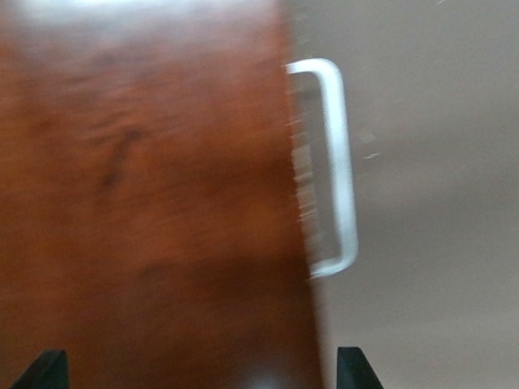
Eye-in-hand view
- the handle located at (322, 69) ahead of fingertips along the gripper's pointing direction: 32 cm
- the handle located at (322, 69) horizontal side vs hand: right
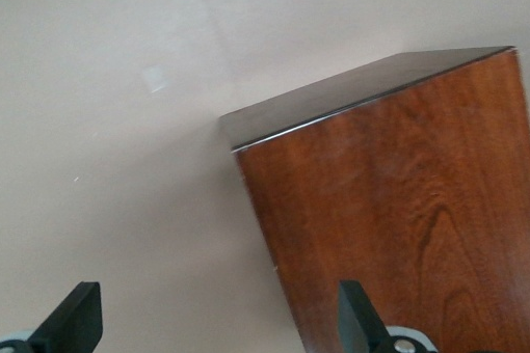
- the block located at (390, 171) ahead of fingertips along the gripper's pointing direction: 18 cm
- the block located at (390, 171) horizontal side vs hand: right
